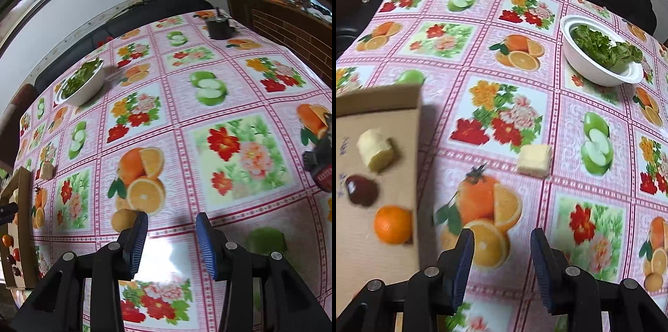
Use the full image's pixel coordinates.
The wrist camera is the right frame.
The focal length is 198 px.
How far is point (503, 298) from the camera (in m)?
0.165
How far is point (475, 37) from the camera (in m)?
0.242
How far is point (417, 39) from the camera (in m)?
0.227
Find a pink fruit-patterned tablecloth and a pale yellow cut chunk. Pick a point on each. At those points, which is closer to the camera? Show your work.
Pink fruit-patterned tablecloth: at (576, 133), depth ≈ 22.2 cm
Pale yellow cut chunk: at (533, 159), depth ≈ 17.8 cm
Depths: 17.8 < 22.2
Closer: pale yellow cut chunk
